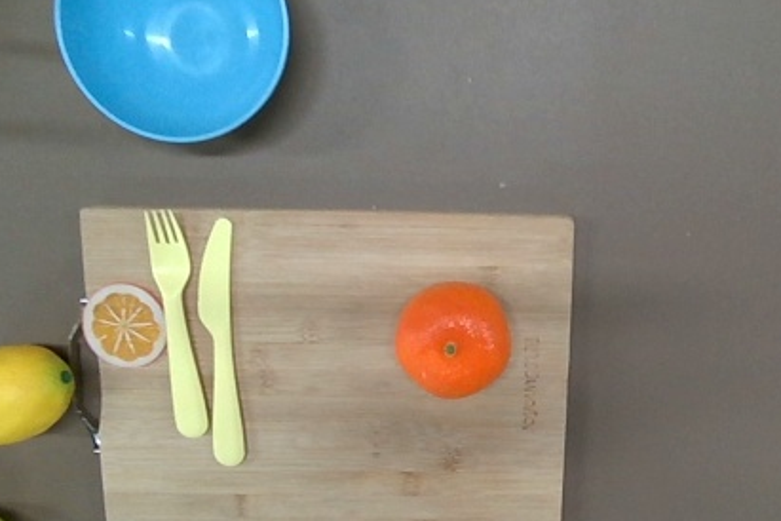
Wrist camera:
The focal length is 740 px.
The gripper's maximum opening is 0.03 m. Is the orange at [455, 337] too wide to go between the fingers?
Options: Yes | No
Yes
how far and which way, in camera directions (left/right, up/down, forward/back), is the orange at [455, 337] from the cutting board at [358, 453]?
Options: left: 0.07 m; up: 0.09 m; back: 0.07 m | right: 0.07 m; up: 0.09 m; back: 0.07 m | left: 0.07 m; down: 0.09 m; back: 0.07 m | right: 0.07 m; down: 0.09 m; back: 0.07 m
right: 0.07 m; up: 0.09 m; back: 0.07 m
